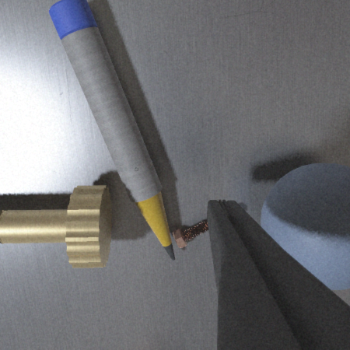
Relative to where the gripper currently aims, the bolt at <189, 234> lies 0.4 in to the left and 1.0 in down.
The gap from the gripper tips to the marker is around 2.5 in.
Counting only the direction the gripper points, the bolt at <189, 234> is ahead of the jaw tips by 1.1 in.
